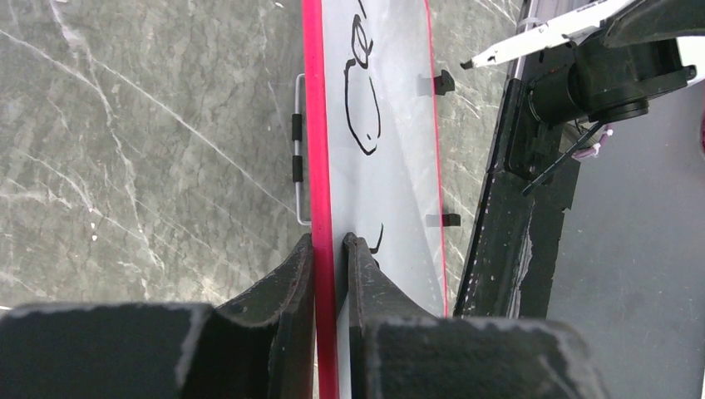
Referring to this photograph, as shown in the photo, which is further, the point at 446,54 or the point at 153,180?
the point at 446,54

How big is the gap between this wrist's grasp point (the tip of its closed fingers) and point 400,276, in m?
0.072

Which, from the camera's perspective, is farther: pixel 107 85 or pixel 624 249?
pixel 624 249

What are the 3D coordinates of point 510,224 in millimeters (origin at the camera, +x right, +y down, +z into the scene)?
(192, 28, 430)

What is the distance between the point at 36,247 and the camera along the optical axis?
0.291 metres

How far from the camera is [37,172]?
0.967 feet

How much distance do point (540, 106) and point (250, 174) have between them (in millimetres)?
342

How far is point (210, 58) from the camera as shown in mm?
341

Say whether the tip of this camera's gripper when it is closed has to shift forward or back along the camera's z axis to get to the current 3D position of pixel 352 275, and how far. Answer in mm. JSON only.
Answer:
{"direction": "back", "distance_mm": 48}

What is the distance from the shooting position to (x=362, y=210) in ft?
0.523

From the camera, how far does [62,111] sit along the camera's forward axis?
302 millimetres

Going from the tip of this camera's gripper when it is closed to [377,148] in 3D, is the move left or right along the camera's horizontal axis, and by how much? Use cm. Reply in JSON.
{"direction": "right", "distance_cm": 2.0}

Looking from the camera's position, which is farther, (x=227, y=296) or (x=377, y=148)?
(x=227, y=296)

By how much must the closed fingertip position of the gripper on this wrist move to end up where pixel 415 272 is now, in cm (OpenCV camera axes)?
(4.8, 2.9, 8.6)

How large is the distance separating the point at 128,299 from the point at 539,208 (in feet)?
1.483

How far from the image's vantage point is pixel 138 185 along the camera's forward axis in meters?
0.316

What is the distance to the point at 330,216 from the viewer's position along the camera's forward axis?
128 millimetres

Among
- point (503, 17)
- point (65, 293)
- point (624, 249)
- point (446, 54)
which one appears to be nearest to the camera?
point (65, 293)

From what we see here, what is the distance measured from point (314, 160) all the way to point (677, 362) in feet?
2.127

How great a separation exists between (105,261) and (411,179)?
0.878 feet

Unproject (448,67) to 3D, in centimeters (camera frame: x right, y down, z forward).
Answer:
(11.4, -15.8, 42.0)

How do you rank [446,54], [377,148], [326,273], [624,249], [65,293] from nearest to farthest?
[326,273]
[377,148]
[65,293]
[446,54]
[624,249]

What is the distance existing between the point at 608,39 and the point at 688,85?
27.9 cm

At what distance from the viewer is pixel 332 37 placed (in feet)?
0.459

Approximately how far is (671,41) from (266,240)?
402mm

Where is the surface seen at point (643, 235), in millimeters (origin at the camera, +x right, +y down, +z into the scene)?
(410, 48, 497)

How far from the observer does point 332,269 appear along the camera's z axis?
4.91 inches
